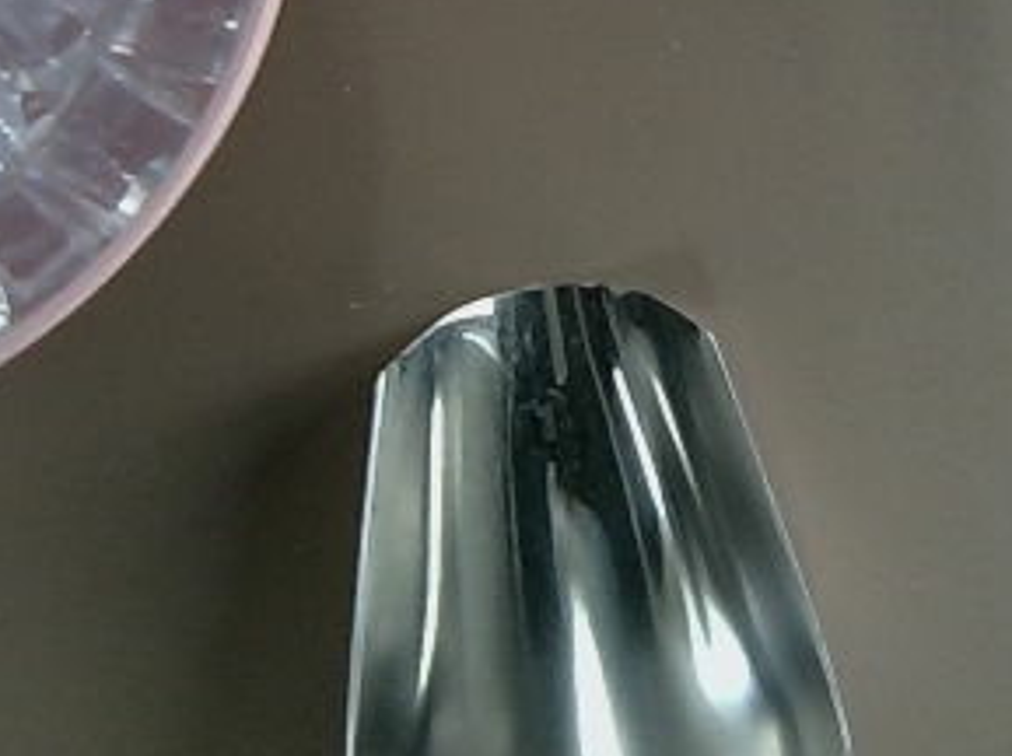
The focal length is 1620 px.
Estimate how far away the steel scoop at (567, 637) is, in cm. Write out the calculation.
Physical span ≈ 9.3 cm
Opposite edges: (355, 637), (821, 637)
Span in the image = 821 − 355 = 466 px
Distance = focal length × physical span / span in the image = 1620 × 9.3 / 466 = 32.3 cm
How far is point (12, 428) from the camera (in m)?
0.346
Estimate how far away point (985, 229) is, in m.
0.359
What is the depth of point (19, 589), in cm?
34.5
